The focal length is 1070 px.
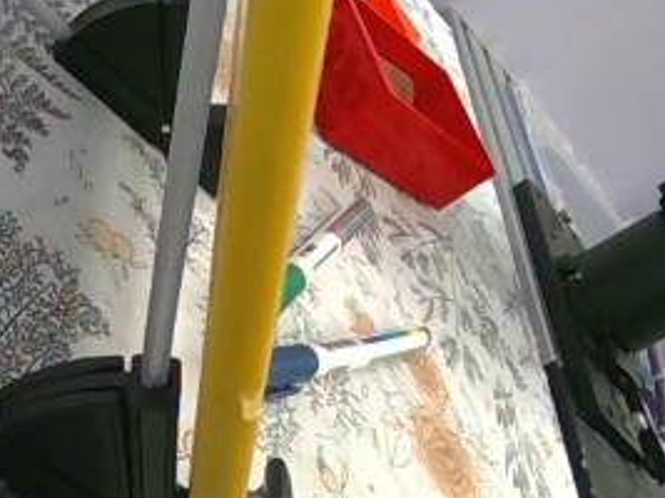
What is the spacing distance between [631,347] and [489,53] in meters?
0.329

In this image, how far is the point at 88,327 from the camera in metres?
0.247

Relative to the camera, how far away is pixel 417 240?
486mm

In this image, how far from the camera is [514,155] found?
29.34 inches

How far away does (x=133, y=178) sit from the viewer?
0.305m

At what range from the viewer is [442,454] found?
0.381 meters

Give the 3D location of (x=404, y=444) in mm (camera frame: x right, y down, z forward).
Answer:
(23, 65, 360)

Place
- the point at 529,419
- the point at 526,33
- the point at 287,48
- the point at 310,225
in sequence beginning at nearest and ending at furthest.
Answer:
the point at 287,48
the point at 310,225
the point at 529,419
the point at 526,33

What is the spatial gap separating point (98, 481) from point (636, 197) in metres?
0.861

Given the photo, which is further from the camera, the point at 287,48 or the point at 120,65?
the point at 120,65

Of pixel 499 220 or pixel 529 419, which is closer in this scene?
pixel 529 419

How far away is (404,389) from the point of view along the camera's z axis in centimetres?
38.4

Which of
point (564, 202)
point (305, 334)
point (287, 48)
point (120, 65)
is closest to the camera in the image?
point (287, 48)

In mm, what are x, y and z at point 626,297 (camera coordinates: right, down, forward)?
(149, 27, 598)

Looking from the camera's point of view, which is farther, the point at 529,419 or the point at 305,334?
the point at 529,419

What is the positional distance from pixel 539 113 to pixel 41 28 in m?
0.661

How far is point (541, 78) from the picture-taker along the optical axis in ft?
2.998

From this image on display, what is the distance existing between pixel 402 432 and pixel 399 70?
0.208m

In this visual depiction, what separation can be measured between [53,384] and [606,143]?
0.819 metres

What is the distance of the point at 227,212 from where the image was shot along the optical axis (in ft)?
0.285

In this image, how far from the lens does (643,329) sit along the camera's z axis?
0.602 meters

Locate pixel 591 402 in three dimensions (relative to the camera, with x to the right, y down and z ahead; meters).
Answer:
(0.121, 0.075, 0.542)
